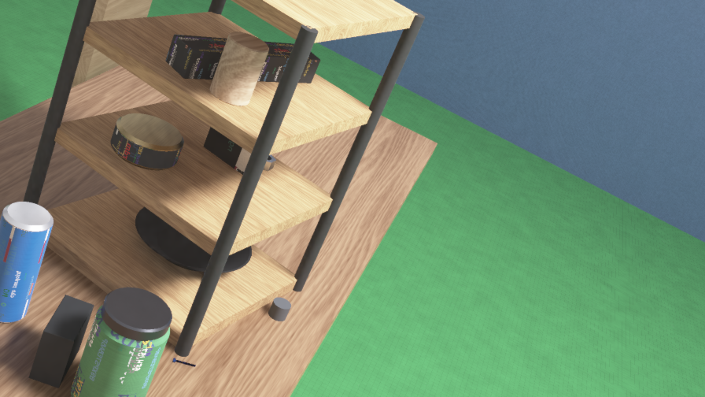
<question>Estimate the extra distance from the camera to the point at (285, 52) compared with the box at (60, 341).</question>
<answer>19.8 cm</answer>
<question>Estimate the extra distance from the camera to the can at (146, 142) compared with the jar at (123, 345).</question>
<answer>19.8 cm</answer>
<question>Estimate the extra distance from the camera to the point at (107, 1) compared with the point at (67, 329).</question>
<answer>118.4 cm</answer>
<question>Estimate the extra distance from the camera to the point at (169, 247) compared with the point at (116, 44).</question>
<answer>19.0 cm</answer>
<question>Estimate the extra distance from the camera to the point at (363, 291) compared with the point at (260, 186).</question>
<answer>167.8 cm</answer>
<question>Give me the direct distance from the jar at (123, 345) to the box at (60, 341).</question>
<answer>8.5 cm</answer>
